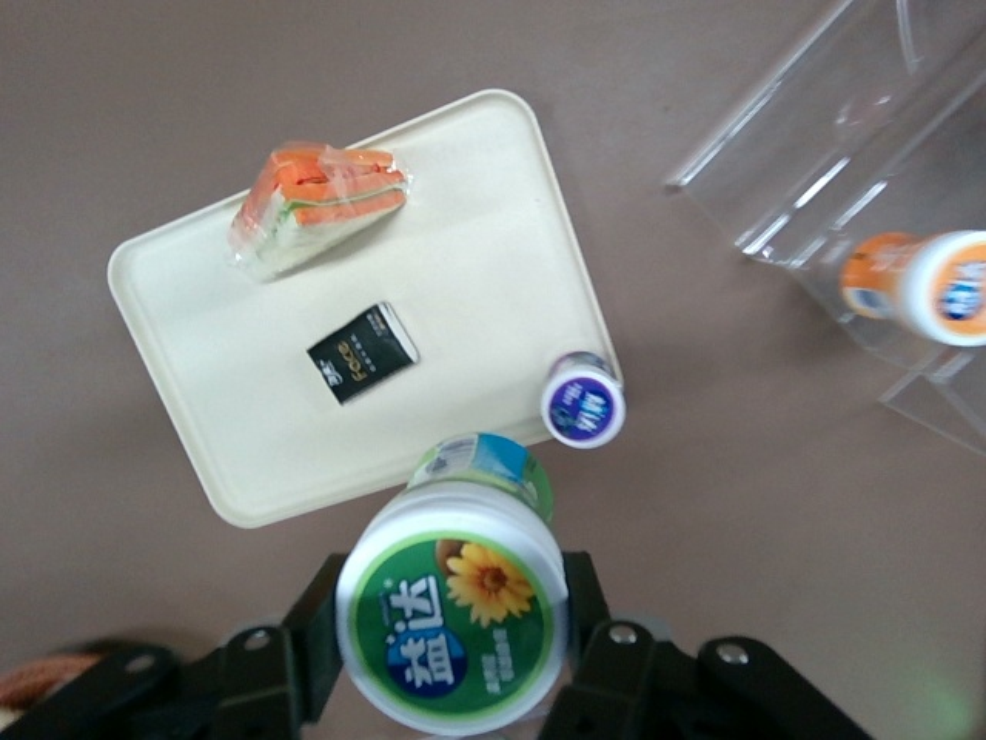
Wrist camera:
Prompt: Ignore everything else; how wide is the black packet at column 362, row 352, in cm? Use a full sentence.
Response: Edge to edge, the black packet at column 362, row 352 spans 5.3 cm.

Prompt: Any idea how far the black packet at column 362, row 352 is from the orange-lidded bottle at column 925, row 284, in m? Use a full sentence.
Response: Going straight from the black packet at column 362, row 352 to the orange-lidded bottle at column 925, row 284 covers 0.359 m.

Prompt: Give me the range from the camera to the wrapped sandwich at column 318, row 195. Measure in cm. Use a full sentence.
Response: The depth of the wrapped sandwich at column 318, row 195 is 38.1 cm.

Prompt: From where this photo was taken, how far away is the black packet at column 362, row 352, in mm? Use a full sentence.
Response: Along the camera's viewing axis, the black packet at column 362, row 352 is 462 mm out.

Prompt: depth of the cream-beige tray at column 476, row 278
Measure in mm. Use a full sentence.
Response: The camera sees the cream-beige tray at column 476, row 278 at a depth of 469 mm.

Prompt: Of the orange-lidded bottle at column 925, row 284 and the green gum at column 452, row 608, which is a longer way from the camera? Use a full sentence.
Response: Between the orange-lidded bottle at column 925, row 284 and the green gum at column 452, row 608, the more distant from the lens is the orange-lidded bottle.

